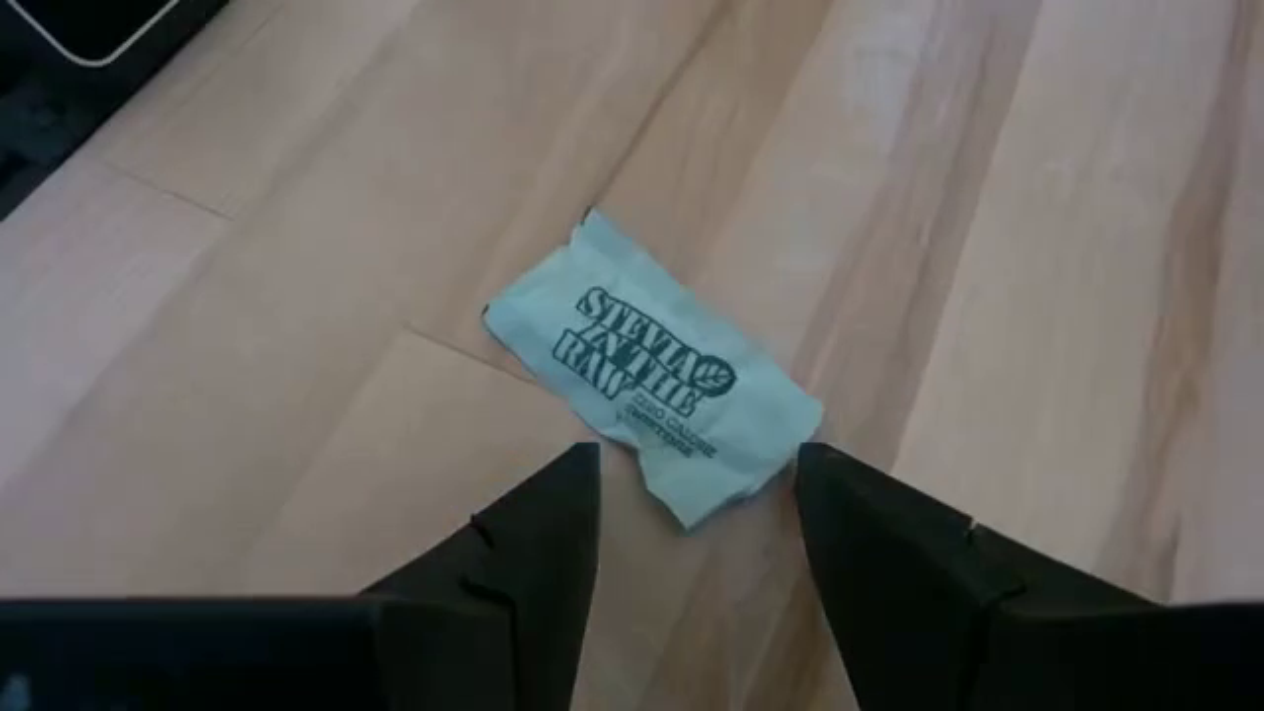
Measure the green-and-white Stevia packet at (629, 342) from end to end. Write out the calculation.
Physical span ≈ 5.9 cm
Edge pixels: (546, 259), (768, 481)
Apparent span = √((768 - 546)² + (481 - 259)²) = 314 px
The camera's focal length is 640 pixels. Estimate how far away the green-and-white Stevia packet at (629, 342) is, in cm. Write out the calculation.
Depth = focal length × physical span / apparent span = 640 × 5.9 / 314 = 12.0 cm
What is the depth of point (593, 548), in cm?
9.4
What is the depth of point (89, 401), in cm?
11.6
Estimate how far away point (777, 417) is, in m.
0.112
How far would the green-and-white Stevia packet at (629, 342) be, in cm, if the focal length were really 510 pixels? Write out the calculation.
Depth = focal length × physical span / apparent span = 510 × 5.9 / 314 = 9.6 cm
